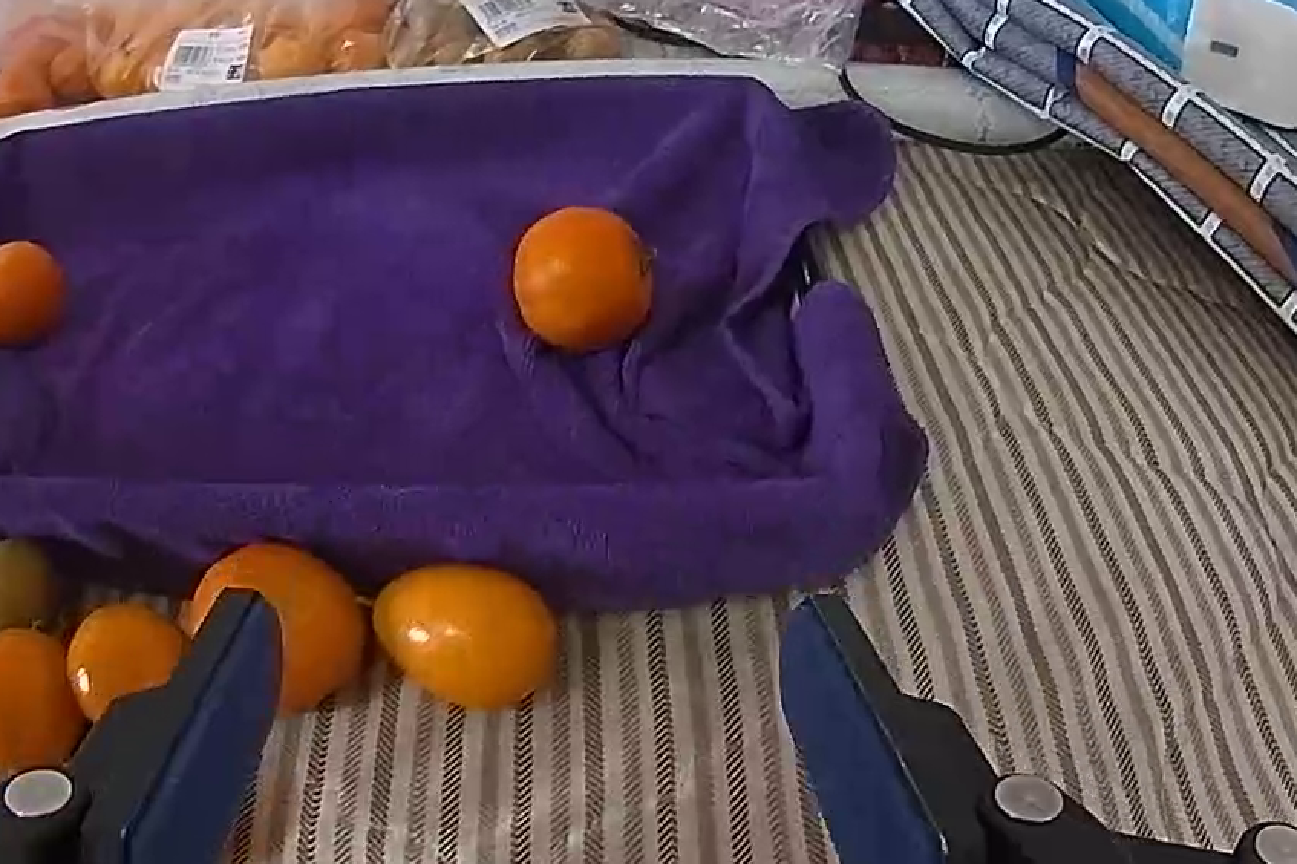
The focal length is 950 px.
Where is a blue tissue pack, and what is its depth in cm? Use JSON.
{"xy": [1208, 29], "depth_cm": 30.5}
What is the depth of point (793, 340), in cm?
26.5
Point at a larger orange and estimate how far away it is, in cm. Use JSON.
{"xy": [584, 278], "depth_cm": 26.5}
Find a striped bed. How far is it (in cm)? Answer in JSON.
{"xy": [1201, 550], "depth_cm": 21.4}
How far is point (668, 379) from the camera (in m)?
0.268
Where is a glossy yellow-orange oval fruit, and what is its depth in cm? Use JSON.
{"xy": [466, 634], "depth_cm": 19.6}
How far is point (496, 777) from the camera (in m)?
0.196
